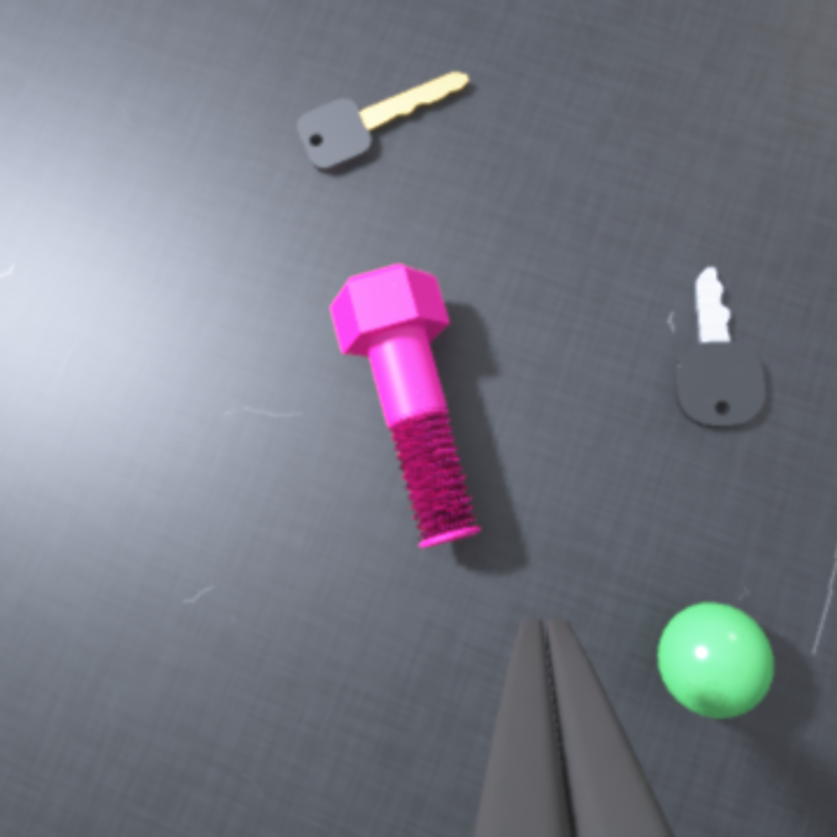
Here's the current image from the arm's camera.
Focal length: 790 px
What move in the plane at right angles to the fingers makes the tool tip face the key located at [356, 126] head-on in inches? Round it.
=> left by 2 inches, up by 4 inches
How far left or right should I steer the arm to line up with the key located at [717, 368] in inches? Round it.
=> right by 2 inches
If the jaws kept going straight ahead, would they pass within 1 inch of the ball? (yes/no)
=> no
